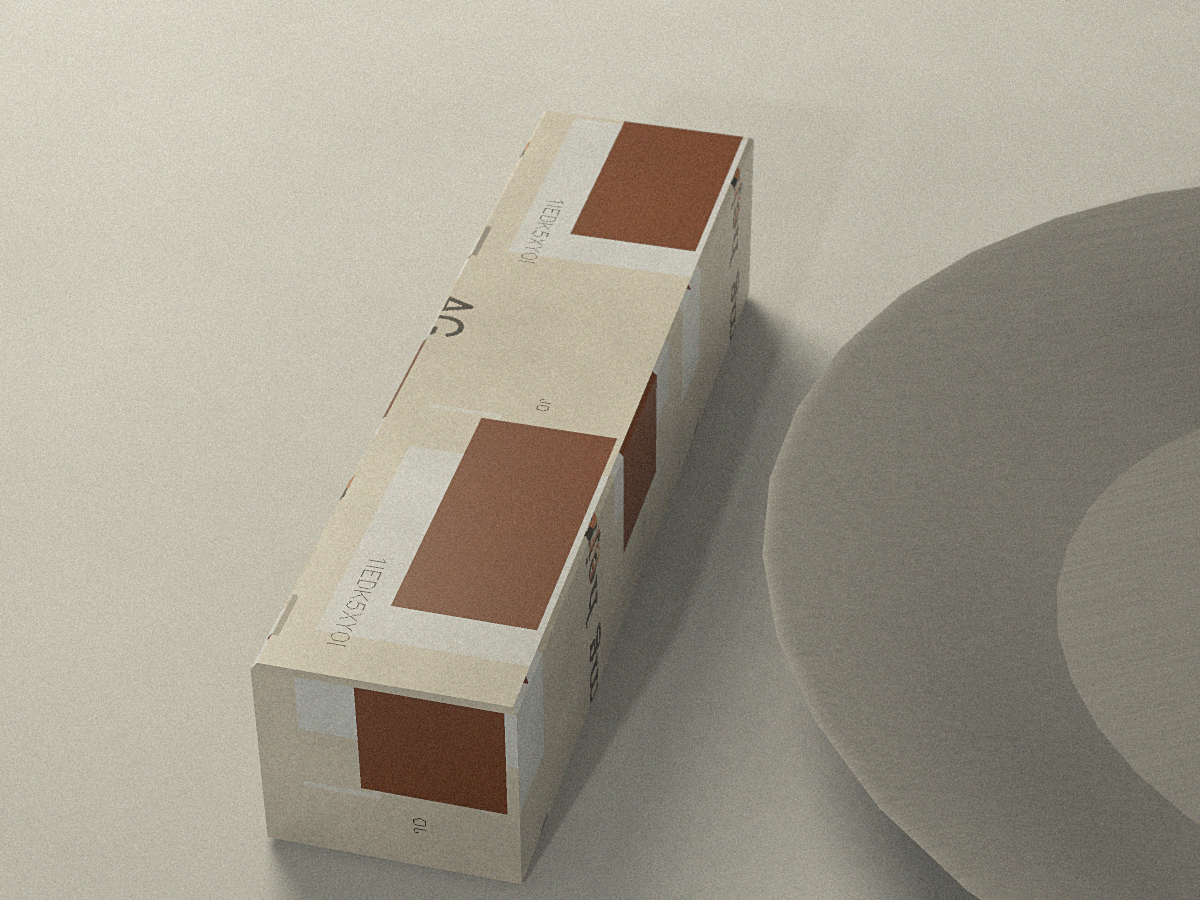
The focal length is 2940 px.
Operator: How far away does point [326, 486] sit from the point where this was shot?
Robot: Point [326, 486] sits about 54 cm away.
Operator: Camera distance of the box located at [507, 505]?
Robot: It's 47 cm away.
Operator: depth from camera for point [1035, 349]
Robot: That's 55 cm.
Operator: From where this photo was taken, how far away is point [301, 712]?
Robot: Roughly 45 cm.
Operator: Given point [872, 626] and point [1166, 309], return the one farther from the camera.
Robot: That would be point [1166, 309].
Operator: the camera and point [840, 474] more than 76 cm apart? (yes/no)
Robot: No
